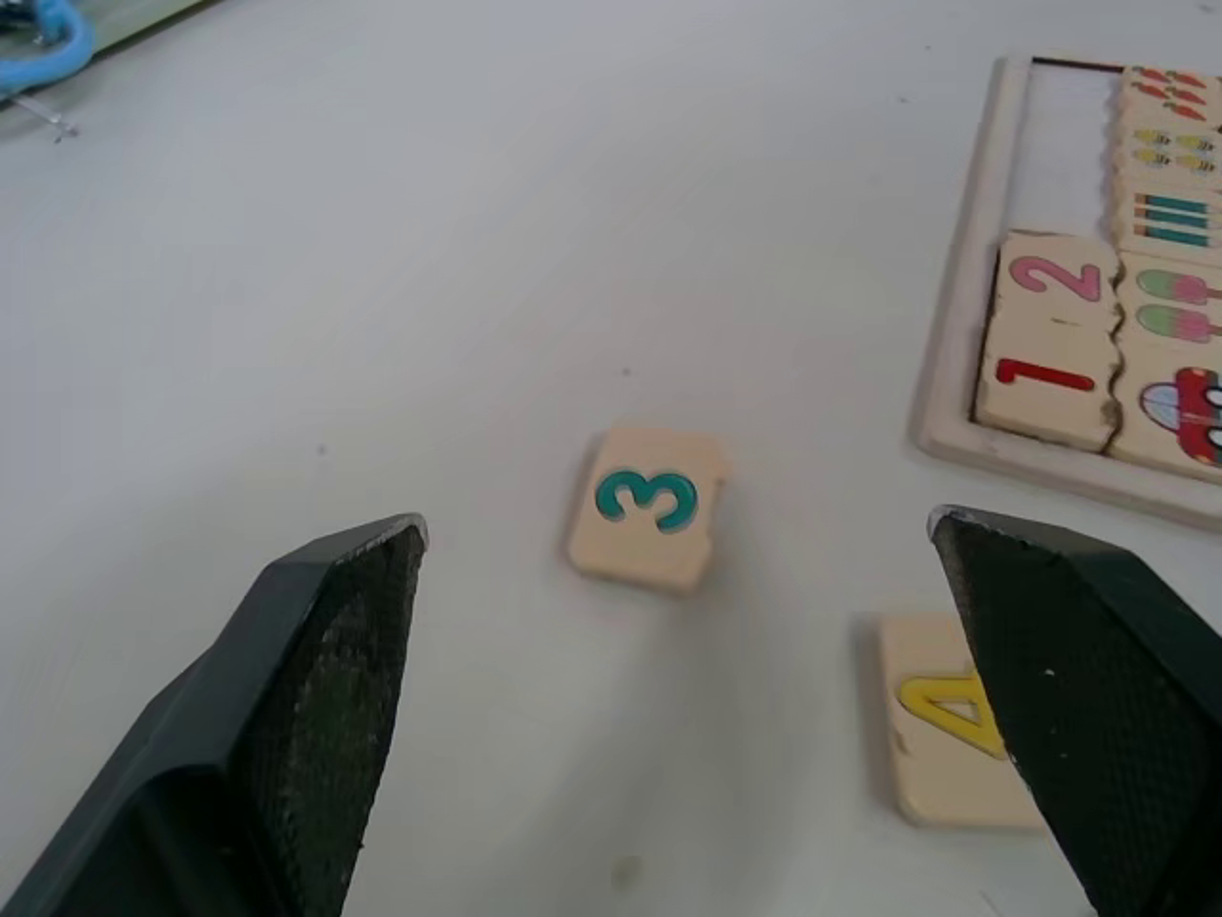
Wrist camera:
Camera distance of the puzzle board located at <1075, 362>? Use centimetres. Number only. 17
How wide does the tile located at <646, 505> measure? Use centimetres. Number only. 3
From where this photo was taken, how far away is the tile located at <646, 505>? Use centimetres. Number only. 15
